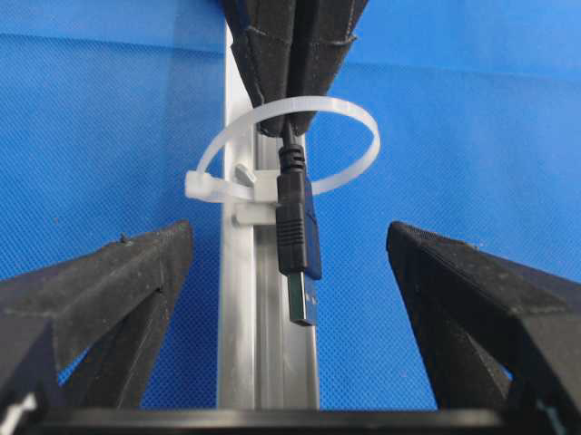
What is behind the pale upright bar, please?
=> Blue fabric
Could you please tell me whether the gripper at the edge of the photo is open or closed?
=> The gripper is open.
Roughly how far is the surface at column 26, row 54 from the point at column 299, row 245 in the actual scene? Reply in plain English.
=> About 6.5in apart.
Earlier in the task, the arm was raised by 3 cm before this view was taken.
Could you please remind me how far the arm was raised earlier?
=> The arm was raised by 3 cm.
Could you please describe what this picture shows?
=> A pair of dark gripper fingers frames a pale upright bar, a curved white loop and a slim black piece with a metallic end, all in front of blue fabric, with more black parts at the top.
